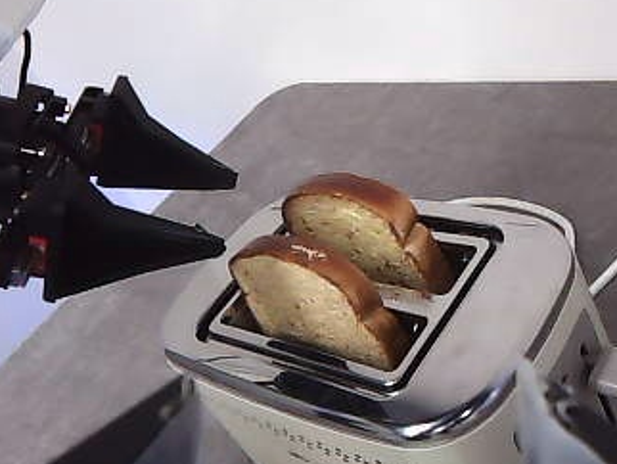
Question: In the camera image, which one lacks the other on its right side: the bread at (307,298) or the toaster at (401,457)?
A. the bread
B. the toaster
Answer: B

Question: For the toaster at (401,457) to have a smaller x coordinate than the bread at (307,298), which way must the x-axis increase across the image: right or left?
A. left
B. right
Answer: A

